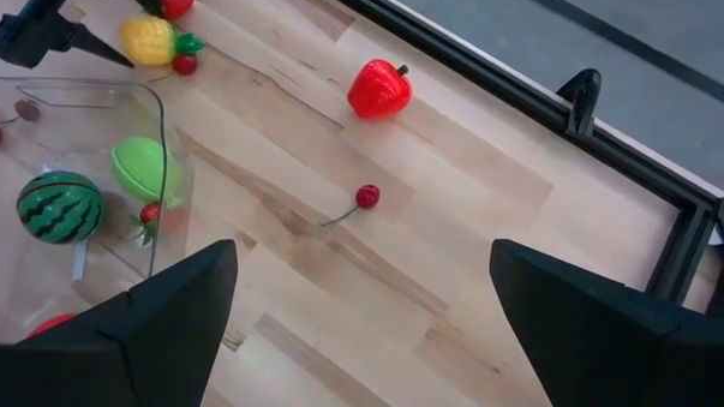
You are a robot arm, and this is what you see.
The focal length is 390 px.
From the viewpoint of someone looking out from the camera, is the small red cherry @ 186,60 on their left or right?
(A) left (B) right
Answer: A
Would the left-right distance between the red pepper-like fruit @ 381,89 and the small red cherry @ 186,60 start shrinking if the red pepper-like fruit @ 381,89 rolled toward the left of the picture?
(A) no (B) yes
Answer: B
